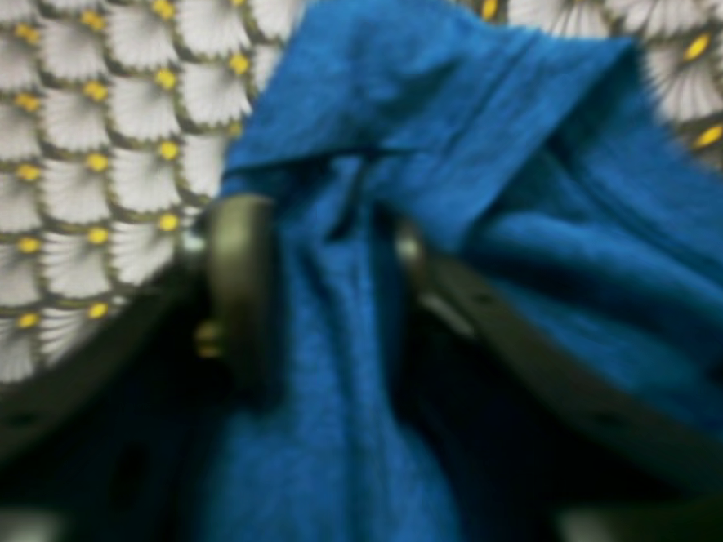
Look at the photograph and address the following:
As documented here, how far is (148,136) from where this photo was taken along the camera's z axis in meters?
0.15

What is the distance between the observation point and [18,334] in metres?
0.15

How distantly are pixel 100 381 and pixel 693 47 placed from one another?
18.1cm

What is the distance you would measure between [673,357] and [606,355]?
16 mm

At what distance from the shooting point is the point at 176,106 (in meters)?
0.16

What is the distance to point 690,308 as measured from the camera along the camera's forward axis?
0.379 feet

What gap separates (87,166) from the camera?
15.5 centimetres

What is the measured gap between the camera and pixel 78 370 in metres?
0.06

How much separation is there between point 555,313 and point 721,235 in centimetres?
4.5

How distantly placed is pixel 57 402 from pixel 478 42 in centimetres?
12.8

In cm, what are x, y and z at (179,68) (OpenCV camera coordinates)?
(-6.7, -7.4, 15.7)

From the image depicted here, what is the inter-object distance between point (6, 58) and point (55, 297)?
0.322 ft

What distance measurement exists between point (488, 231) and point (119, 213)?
0.410 feet

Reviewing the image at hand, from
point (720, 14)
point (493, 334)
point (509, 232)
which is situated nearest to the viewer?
point (493, 334)

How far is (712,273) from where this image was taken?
0.389 feet

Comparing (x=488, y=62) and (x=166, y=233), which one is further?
(x=166, y=233)

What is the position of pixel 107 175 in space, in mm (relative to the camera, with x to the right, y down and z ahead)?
(-93, -35, 155)

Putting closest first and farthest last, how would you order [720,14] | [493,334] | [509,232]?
[493,334]
[509,232]
[720,14]

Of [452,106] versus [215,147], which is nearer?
[452,106]

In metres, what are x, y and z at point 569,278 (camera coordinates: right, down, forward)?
(0.052, 0.002, 0.120)

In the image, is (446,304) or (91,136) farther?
(91,136)

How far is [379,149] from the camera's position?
0.408 ft

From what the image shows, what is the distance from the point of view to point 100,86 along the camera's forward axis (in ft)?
0.52
